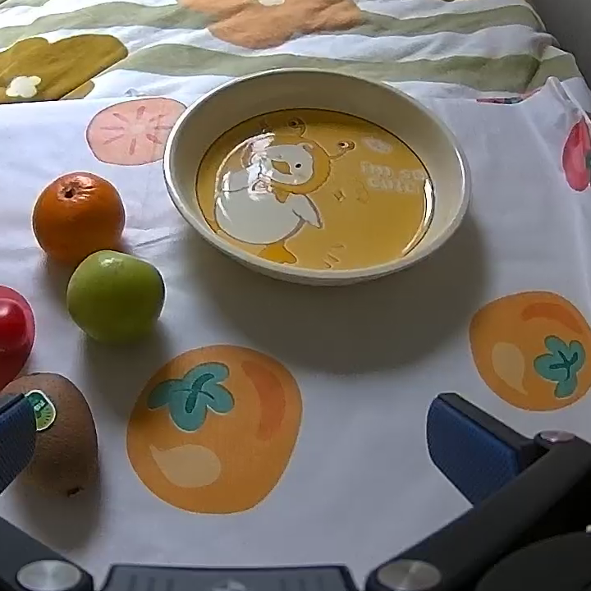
Where should a robot be, right or left of the kiwi, to pull it away from the side edge of the picture it's nearest? Right
With col = 1 - int(2 * x / width), which index would the kiwi get, column 1 or column 0? Column 1
